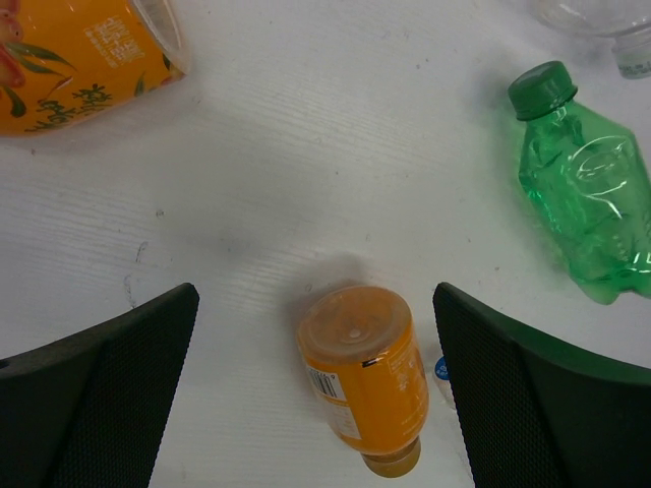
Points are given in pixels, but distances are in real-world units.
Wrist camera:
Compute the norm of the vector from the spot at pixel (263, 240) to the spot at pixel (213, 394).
Approximately 3.9 in.

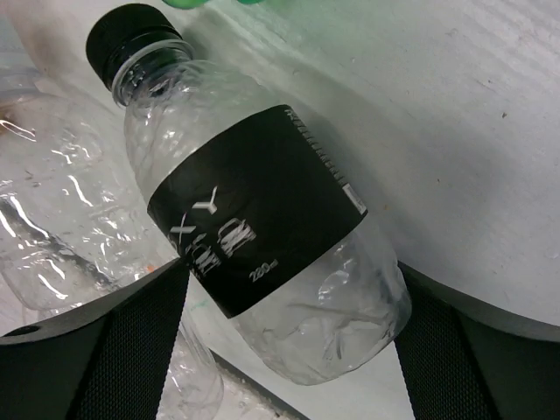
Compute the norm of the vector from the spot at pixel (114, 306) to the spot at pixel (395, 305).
Approximately 3.1 in.

